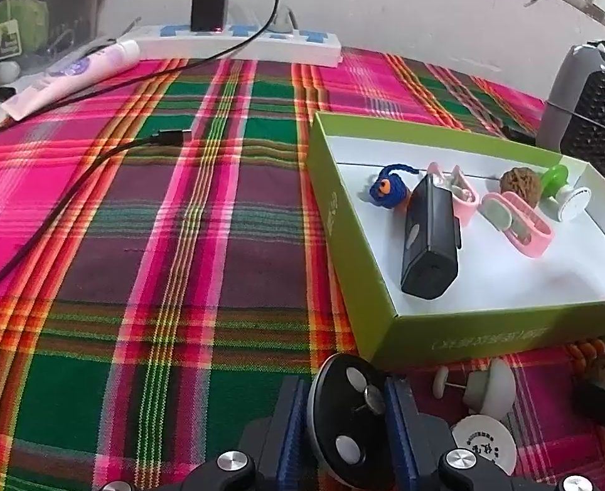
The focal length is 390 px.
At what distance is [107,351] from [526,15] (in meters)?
0.718

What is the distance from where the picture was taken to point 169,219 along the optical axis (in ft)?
0.607

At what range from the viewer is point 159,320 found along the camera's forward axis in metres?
0.144

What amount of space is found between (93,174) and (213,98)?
129mm

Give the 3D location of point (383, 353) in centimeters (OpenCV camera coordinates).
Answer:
(2.8, 3.7, 12.7)

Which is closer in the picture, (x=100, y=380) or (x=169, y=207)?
(x=100, y=380)

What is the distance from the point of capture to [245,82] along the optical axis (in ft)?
1.080

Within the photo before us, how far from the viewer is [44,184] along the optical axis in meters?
0.197

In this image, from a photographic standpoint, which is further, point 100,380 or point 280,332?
point 280,332

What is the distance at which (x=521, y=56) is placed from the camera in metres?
0.543

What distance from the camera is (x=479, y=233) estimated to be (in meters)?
0.210

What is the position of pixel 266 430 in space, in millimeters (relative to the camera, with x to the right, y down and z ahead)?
(-10, 44, 86)

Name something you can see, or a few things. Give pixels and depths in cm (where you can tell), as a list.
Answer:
- box [470,338]: 12.8 cm
- black cable [31,245]

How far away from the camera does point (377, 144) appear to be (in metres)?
0.232

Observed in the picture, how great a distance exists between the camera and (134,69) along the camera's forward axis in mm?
346

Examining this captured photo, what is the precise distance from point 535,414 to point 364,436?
0.085 m

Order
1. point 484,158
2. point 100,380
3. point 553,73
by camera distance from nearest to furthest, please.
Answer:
1. point 100,380
2. point 484,158
3. point 553,73
